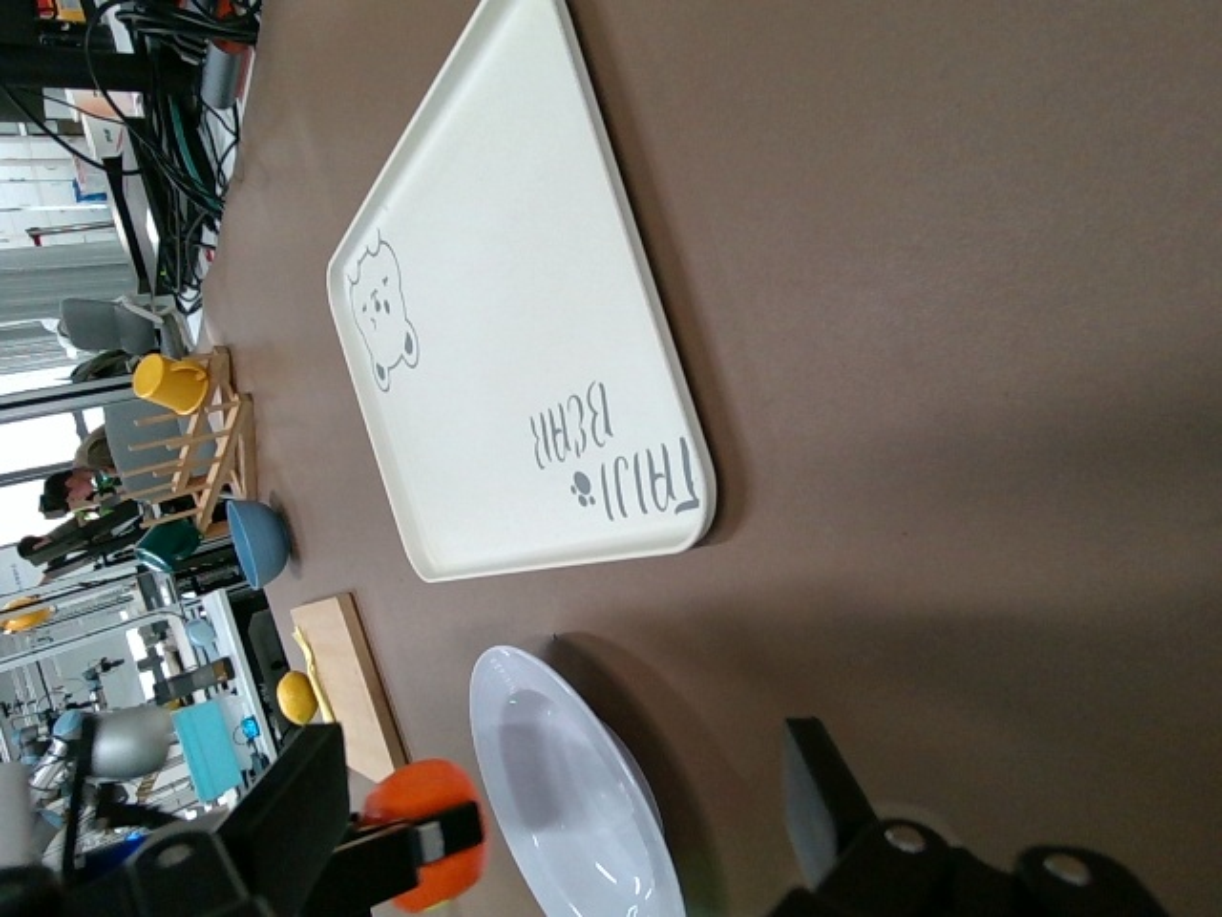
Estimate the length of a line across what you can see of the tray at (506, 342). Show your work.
Physical size ≈ 26.5 cm
Edges: (428, 94), (576, 562)
Size in the image = √((576 − 428)² + (562 − 94)²) = 491 px
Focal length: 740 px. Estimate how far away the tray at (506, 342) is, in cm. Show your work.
Distance from the camera = focal length × physical size / size in the image = 740 × 26.5 / 491 = 39.9 cm
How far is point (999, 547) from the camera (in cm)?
21.9
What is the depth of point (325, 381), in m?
0.725
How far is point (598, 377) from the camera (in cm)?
35.3
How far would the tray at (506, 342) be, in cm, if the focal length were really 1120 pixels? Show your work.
Distance from the camera = focal length × physical size / size in the image = 1120 × 26.5 / 491 = 60.4 cm
